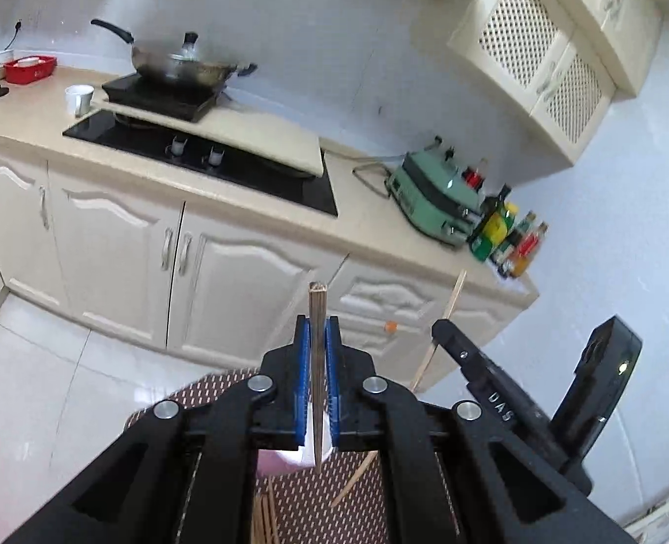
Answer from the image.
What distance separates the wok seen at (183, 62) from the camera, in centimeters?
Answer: ~52.4 cm
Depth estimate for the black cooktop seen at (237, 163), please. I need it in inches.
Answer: ~27.3 in
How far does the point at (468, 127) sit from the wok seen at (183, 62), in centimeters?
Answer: ~108.1 cm
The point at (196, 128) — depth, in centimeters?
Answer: ~59.0 cm
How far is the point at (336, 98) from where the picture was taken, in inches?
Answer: ~38.3 in
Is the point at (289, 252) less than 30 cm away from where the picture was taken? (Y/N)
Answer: N
